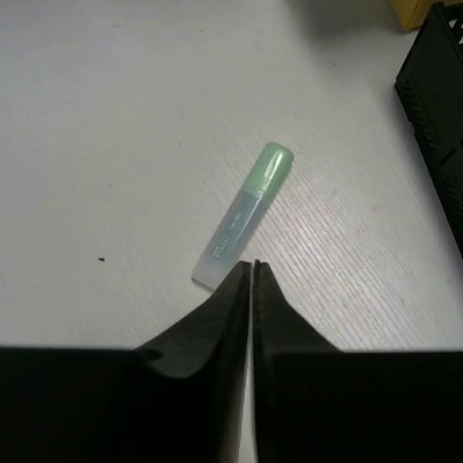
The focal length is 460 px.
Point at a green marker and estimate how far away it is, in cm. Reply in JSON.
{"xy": [265, 180], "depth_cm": 33.8}
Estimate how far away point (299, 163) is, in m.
0.359
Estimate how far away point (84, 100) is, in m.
0.369
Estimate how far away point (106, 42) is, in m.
0.383
